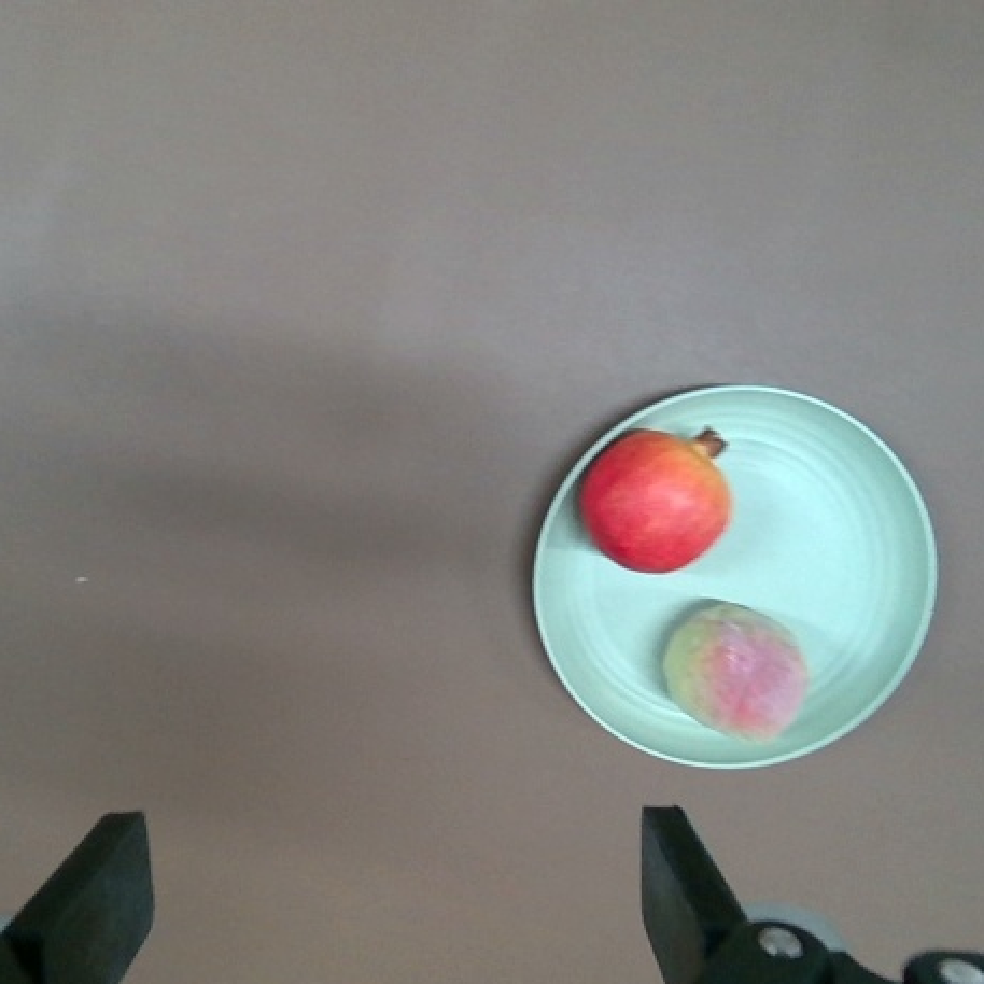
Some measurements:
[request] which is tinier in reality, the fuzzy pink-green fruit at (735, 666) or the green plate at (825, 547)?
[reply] fuzzy pink-green fruit
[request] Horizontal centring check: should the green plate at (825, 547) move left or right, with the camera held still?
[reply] left
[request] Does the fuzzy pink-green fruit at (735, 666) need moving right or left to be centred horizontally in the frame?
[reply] left
